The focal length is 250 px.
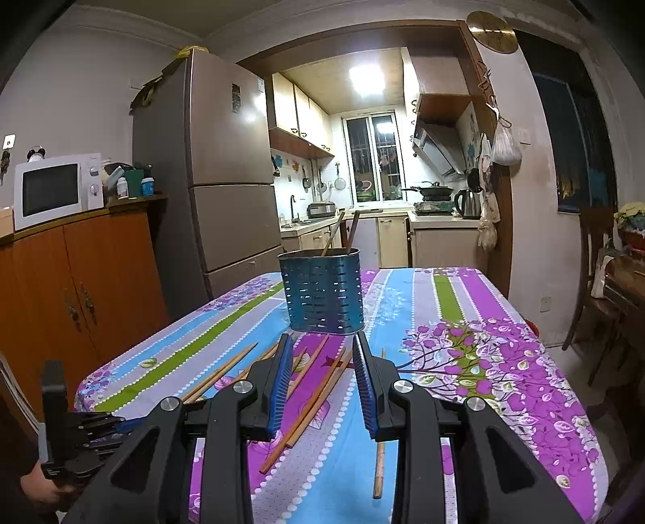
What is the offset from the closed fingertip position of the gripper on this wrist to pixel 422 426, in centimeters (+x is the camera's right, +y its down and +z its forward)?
(2.9, 0.8, -7.1)

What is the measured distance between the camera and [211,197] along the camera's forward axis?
903 mm

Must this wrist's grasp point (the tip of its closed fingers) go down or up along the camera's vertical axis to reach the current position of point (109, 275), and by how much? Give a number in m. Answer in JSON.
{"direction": "up", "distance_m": 0.033}

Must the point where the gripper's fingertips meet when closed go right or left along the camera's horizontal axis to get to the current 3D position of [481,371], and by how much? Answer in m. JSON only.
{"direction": "right", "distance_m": 0.207}

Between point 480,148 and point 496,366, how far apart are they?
4.543 ft

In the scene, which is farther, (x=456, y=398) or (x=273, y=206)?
(x=273, y=206)

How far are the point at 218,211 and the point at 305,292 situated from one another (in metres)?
0.706

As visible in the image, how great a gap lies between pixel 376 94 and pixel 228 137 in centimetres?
246.1

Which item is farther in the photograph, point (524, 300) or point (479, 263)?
point (479, 263)

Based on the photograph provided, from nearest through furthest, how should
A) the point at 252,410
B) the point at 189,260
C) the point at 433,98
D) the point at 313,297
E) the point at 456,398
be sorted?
the point at 252,410 → the point at 456,398 → the point at 313,297 → the point at 189,260 → the point at 433,98

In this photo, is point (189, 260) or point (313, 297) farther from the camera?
point (189, 260)

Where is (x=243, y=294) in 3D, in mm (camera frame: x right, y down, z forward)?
(-232, 61, 719)

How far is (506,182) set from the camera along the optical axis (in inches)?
38.95

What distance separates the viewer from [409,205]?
3.136 meters

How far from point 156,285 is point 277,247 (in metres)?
0.667

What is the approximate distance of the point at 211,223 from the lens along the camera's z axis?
2.982 ft

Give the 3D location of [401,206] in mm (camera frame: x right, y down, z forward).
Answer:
(1103, -942, 3216)

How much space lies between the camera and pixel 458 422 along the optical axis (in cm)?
6.1

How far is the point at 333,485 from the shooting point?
15.6 centimetres

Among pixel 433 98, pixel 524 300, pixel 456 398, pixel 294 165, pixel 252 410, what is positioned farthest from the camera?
pixel 294 165

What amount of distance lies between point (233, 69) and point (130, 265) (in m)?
1.048

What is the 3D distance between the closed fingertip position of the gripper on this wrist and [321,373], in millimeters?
218

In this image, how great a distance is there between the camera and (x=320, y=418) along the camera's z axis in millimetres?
242

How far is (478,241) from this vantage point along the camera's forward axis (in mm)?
1286

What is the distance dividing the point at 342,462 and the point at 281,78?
2575mm

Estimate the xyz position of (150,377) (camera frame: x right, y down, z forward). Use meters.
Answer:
(-0.287, 0.175, 0.321)

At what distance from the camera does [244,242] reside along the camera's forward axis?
1.091 metres
